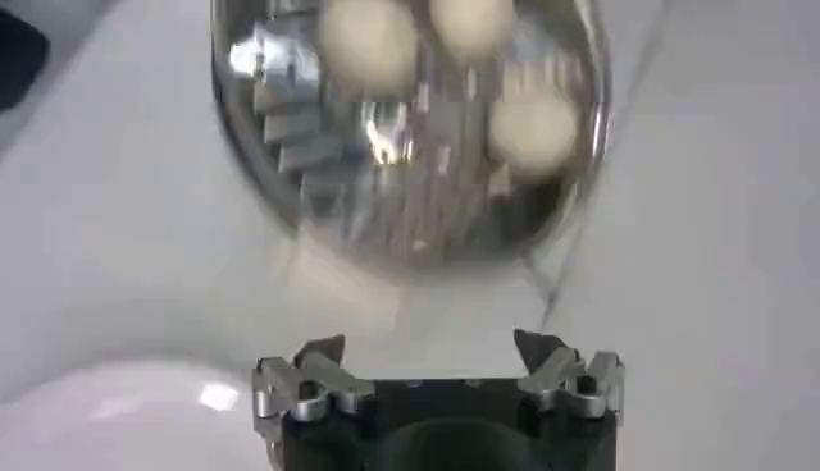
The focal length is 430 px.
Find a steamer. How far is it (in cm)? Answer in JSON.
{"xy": [258, 141], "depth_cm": 29.3}
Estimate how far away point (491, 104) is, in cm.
37.5
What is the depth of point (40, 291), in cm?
36.6
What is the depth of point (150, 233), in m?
0.401
